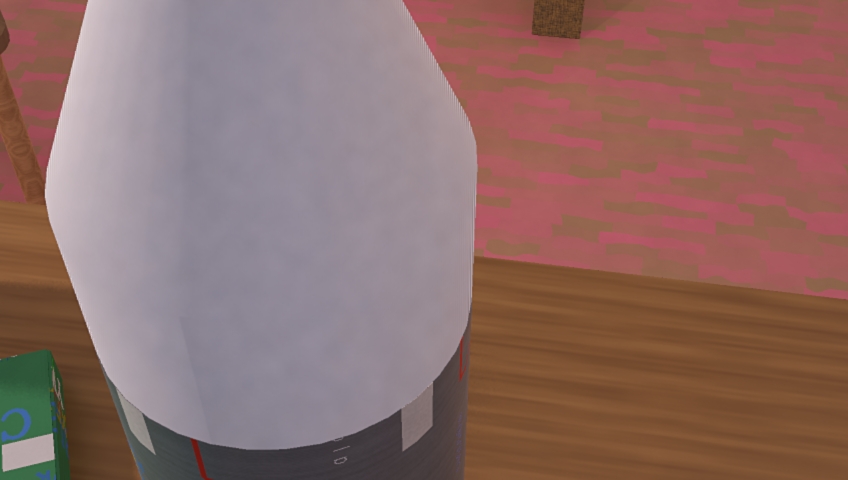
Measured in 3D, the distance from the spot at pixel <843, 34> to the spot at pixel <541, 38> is 52.5 cm.
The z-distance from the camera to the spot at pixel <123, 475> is 36.4 cm.
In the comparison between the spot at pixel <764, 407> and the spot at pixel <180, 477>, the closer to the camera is the spot at pixel <180, 477>.
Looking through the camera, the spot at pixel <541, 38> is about 190.3 cm away.
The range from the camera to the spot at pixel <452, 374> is 21.4 cm.
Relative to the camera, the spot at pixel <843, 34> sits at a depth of 190.8 cm.
